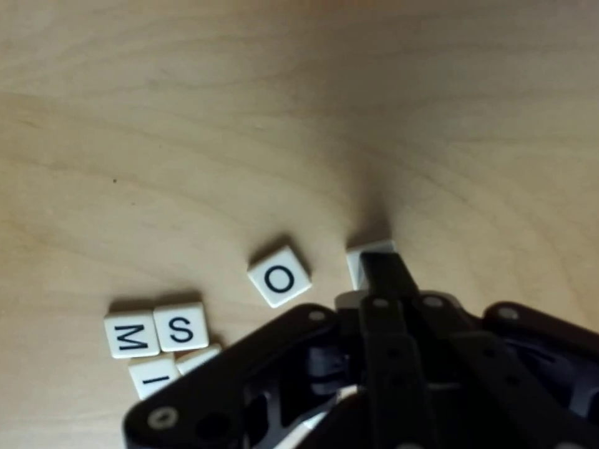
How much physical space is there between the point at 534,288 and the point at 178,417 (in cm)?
15.0

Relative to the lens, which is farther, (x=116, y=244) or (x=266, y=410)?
(x=116, y=244)

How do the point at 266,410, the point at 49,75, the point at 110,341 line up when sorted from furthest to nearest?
the point at 110,341 > the point at 49,75 > the point at 266,410

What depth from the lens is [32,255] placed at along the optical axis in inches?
6.67

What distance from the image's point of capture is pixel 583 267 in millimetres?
179

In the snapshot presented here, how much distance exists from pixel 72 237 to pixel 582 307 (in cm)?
20.0

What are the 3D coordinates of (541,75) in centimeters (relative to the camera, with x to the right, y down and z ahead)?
(8.2, -5.0, 15.4)

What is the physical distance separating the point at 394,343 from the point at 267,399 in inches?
1.21

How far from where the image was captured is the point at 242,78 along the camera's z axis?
0.151 metres

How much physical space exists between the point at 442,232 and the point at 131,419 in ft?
0.413

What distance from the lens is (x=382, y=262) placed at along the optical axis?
0.157m

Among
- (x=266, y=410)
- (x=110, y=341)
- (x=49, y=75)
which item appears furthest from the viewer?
(x=110, y=341)

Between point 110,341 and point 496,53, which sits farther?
point 110,341

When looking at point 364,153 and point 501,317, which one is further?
point 364,153

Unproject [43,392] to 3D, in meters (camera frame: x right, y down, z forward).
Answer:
(-0.106, 0.070, 0.190)

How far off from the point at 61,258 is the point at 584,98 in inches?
7.67

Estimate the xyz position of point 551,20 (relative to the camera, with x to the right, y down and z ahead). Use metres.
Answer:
(0.082, -0.066, 0.149)

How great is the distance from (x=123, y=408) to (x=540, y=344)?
0.537ft

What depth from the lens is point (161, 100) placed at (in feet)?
0.501

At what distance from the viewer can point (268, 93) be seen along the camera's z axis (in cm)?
15.3

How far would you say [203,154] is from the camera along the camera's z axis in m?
0.159

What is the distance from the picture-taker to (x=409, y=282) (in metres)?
0.143

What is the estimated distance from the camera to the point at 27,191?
161 mm
